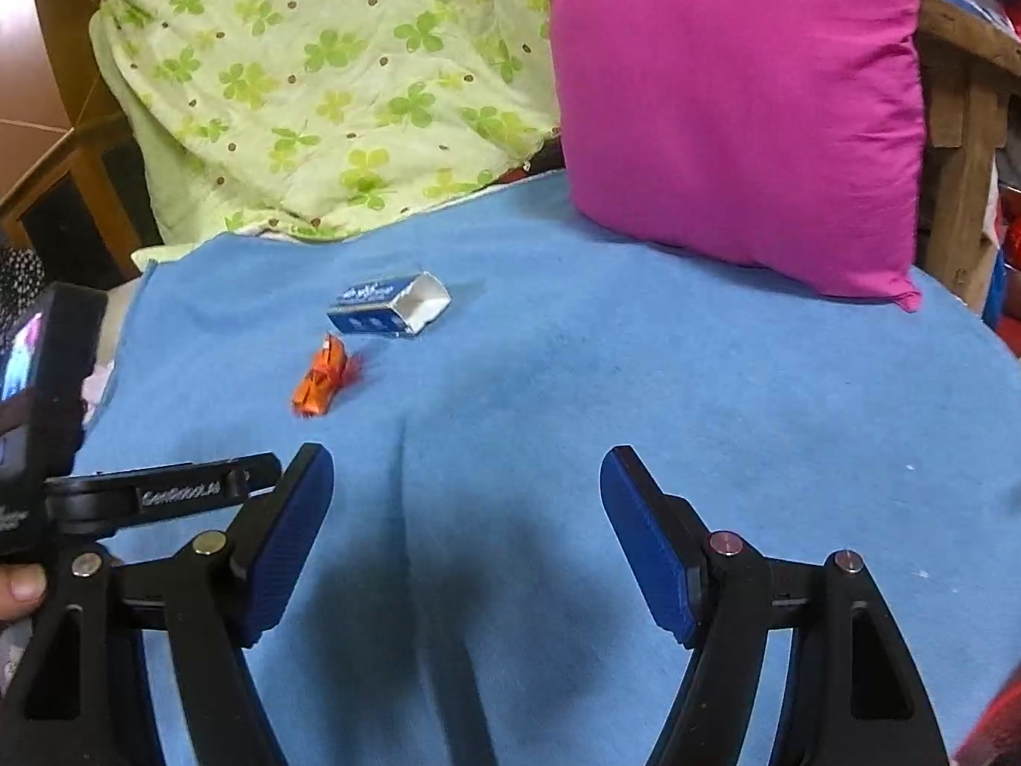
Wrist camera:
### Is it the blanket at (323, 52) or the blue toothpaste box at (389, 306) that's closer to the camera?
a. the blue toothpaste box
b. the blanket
a

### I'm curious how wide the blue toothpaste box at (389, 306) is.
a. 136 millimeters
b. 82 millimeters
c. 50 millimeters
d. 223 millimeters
c

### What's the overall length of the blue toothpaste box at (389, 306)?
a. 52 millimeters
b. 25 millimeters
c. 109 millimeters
c

